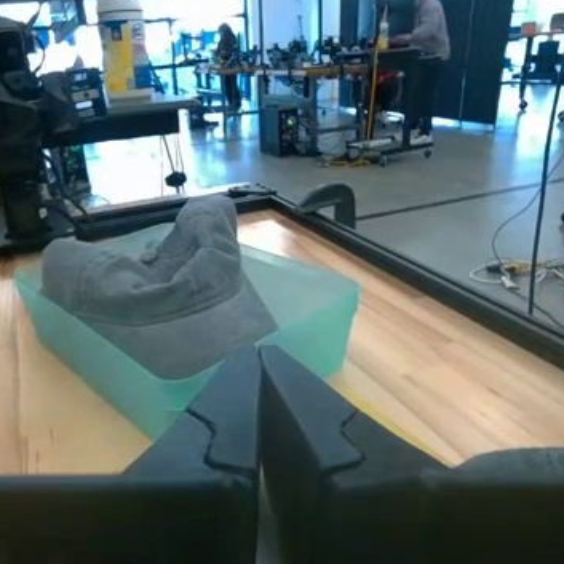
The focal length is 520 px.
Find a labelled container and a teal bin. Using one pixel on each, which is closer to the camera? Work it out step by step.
Labelled container: pixel (120, 75), depth ≈ 117.4 cm
Teal bin: pixel (115, 379), depth ≈ 36.3 cm
Compare the depths: 36.3 < 117.4
Closer: teal bin
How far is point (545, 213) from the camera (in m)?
3.03
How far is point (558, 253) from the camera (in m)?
2.55
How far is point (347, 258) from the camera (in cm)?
62.1
